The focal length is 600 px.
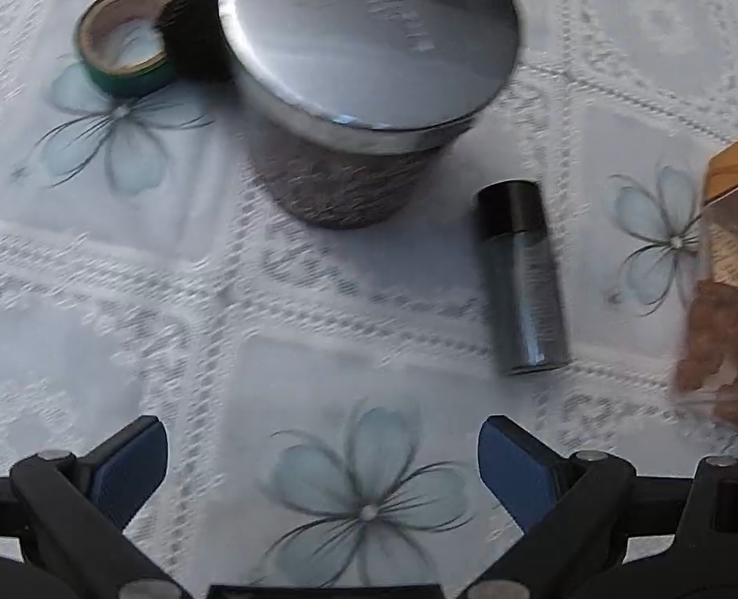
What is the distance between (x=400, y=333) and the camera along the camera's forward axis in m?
0.22

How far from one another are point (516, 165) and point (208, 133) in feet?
0.42

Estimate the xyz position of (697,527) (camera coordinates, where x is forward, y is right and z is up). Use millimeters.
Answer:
(74, 49, -34)

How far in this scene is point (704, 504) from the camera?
80 millimetres

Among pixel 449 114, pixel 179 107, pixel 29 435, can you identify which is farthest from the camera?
pixel 179 107

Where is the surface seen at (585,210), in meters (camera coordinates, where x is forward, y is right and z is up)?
(0.247, 0.095, 0.038)

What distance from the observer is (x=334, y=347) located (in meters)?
0.22

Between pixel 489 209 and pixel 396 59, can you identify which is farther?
pixel 489 209

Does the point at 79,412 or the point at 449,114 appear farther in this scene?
the point at 79,412

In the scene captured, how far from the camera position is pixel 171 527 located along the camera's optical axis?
7.69 inches

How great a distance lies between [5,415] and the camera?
19.2cm

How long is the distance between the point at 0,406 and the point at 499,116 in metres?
0.24

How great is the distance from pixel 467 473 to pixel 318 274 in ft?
0.31

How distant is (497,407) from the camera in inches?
8.81

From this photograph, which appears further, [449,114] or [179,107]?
[179,107]

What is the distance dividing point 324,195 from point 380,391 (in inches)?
2.95

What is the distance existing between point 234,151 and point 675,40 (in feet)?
0.82

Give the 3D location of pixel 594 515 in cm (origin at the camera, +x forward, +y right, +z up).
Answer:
(8.2, 3.5, -3.3)

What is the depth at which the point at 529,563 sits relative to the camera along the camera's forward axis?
7.0 cm

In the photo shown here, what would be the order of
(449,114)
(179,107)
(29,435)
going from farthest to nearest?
1. (179,107)
2. (29,435)
3. (449,114)

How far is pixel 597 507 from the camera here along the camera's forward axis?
0.08 meters

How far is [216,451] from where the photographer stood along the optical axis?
0.20m

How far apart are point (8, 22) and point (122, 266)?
0.463 ft
